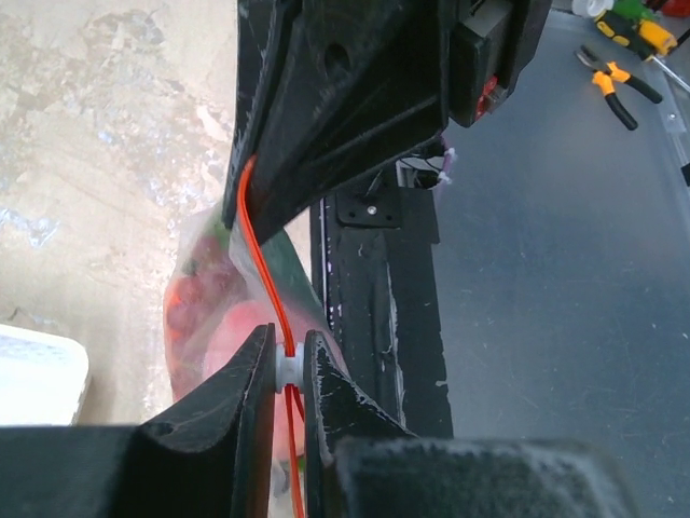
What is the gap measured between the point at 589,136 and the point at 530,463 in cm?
70.6

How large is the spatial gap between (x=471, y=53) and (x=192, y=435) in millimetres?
104

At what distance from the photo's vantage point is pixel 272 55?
117 mm

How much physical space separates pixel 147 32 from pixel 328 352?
525 mm

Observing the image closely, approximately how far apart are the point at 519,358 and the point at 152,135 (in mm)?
436

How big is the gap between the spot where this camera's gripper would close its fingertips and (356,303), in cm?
31.0

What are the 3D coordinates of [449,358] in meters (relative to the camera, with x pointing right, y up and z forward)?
(0.100, -0.097, 0.458)

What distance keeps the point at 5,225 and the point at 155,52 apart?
0.804 ft

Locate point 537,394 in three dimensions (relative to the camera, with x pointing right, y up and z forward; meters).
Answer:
(0.190, -0.135, 0.473)

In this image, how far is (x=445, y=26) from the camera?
0.107 metres

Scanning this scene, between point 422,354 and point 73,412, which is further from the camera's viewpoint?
point 422,354

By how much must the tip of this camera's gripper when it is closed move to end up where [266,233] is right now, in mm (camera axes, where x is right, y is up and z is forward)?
(-11, 34, 13)

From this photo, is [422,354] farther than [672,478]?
No

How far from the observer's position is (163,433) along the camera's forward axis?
67 mm

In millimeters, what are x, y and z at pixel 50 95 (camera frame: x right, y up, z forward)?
(-296, 164, 445)

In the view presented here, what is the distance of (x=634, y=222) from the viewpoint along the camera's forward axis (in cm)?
60.6

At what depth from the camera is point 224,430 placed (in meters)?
0.071

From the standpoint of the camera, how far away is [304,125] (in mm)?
120

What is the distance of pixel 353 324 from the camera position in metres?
0.447

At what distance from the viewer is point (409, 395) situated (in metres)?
0.432

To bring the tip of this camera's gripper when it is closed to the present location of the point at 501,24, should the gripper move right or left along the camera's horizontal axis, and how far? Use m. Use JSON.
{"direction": "right", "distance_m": 0.054}

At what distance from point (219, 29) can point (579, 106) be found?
0.488 metres

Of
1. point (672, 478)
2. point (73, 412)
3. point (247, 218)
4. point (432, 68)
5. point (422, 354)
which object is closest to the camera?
point (432, 68)

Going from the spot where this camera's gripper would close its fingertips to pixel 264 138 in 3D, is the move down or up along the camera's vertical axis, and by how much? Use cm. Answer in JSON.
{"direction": "up", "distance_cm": 5.9}

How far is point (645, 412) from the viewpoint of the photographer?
503 mm

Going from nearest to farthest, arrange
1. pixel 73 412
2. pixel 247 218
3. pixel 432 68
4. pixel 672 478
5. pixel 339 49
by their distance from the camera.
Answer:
pixel 339 49 < pixel 432 68 < pixel 247 218 < pixel 73 412 < pixel 672 478

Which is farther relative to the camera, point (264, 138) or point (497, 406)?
point (497, 406)
